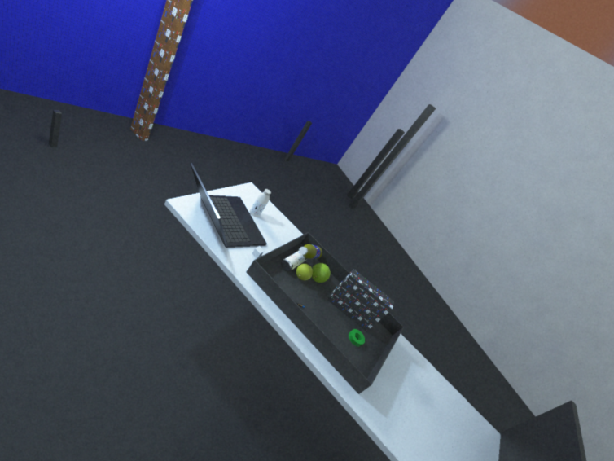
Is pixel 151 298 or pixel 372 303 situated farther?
pixel 151 298

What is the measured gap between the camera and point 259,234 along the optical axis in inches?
59.55

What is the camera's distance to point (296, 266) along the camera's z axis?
59.24 inches

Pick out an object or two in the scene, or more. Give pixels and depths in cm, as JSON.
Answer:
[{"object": "box", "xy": [361, 300], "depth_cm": 139.2}, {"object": "laptop", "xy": [231, 218], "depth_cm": 148.7}, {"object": "bottle", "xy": [260, 204], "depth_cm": 156.1}, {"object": "can", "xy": [292, 261], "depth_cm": 142.9}]

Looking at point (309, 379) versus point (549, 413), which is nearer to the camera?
point (549, 413)

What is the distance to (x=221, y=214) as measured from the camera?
57.89 inches

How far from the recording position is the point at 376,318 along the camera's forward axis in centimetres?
139.6

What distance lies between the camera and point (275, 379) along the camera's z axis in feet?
6.72

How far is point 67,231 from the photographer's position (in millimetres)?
2013

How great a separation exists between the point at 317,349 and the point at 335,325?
0.16 m

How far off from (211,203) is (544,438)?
1.47 metres

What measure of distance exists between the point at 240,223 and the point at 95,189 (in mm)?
1455

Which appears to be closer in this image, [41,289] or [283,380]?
[41,289]

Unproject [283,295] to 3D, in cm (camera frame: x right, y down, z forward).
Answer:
(-8.5, 23.7, 125.3)

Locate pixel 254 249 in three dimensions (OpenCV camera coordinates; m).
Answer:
(-0.215, 0.079, 1.401)

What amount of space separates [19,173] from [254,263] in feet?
6.05

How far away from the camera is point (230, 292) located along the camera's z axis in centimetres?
233.0

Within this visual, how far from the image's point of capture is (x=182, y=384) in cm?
174.9
